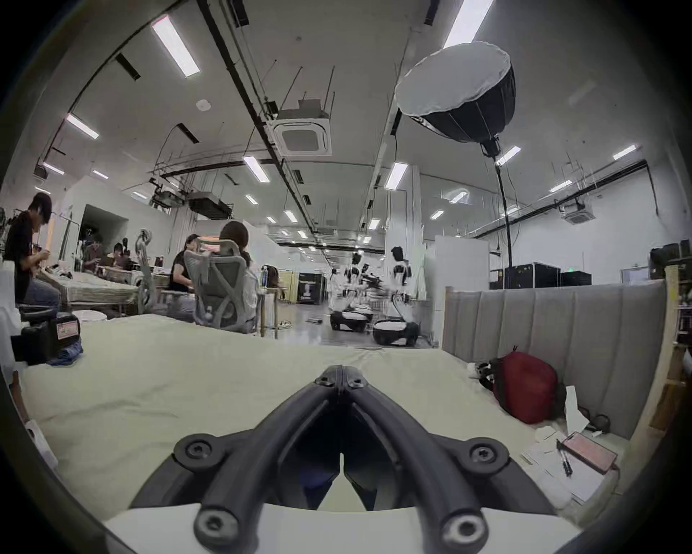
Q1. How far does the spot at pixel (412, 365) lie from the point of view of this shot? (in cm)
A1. Approximately 84.0 centimetres

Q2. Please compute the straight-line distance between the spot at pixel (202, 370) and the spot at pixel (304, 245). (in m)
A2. Approximately 7.708 metres

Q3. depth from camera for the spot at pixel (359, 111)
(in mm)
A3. Approximately 3799 millimetres

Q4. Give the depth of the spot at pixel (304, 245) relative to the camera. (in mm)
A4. Approximately 7979 millimetres

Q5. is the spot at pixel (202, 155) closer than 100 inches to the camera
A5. No

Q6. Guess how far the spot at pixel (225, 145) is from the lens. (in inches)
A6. Approximately 191.6 inches

